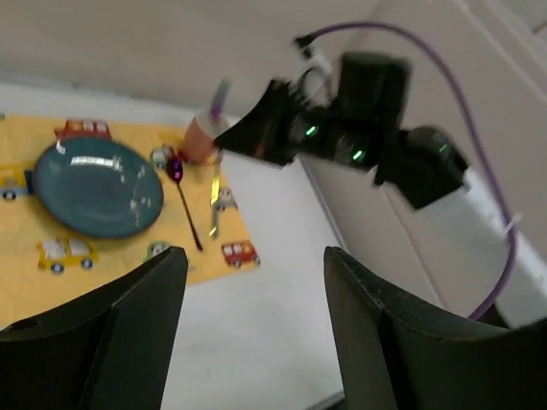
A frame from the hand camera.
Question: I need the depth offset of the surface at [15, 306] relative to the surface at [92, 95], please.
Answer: Approximately -27.2 cm.

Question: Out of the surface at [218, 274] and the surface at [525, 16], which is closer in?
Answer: Should be the surface at [218, 274].

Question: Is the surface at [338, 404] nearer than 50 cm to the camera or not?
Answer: no

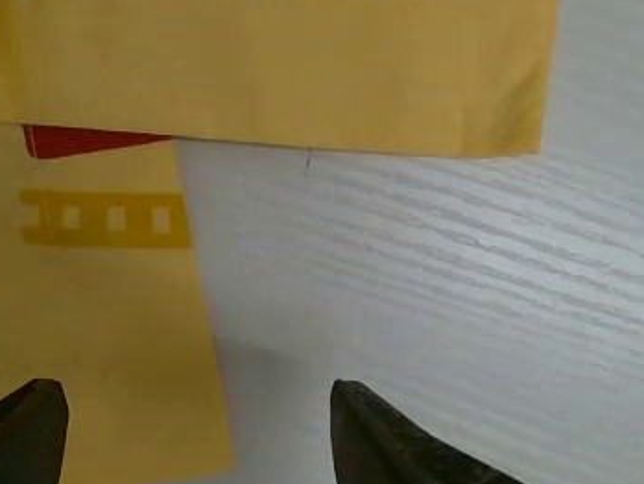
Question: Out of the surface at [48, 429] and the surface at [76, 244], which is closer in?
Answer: Should be the surface at [48, 429].

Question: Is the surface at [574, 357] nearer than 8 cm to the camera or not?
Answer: no

